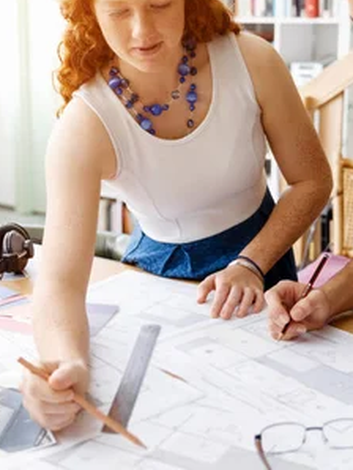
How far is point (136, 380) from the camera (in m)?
1.038
